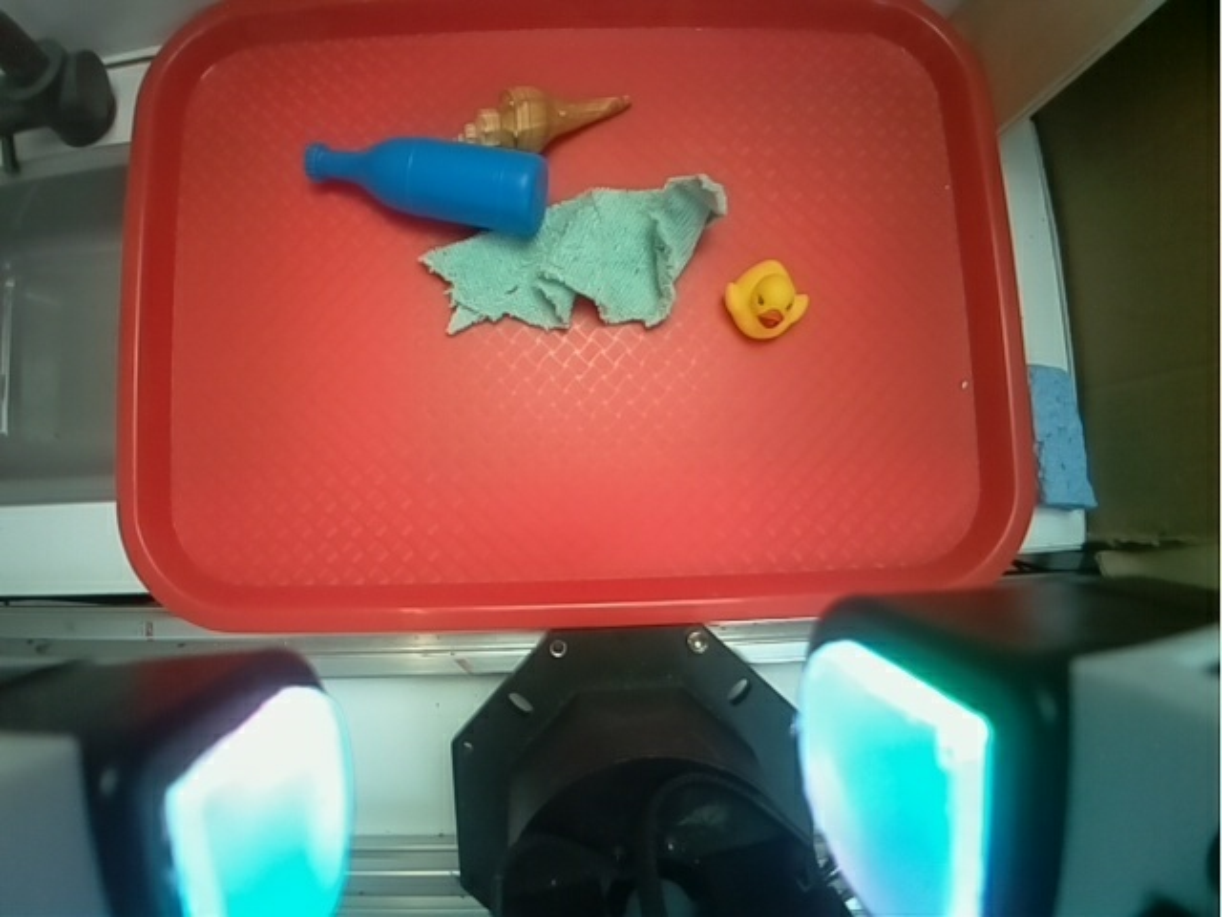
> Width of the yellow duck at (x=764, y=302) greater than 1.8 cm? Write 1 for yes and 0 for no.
1
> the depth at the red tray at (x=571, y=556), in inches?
about 11.1 in
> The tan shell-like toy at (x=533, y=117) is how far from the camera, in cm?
about 26.9 cm
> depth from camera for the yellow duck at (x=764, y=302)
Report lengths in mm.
about 276 mm
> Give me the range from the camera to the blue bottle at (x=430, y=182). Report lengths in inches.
about 10.4 in
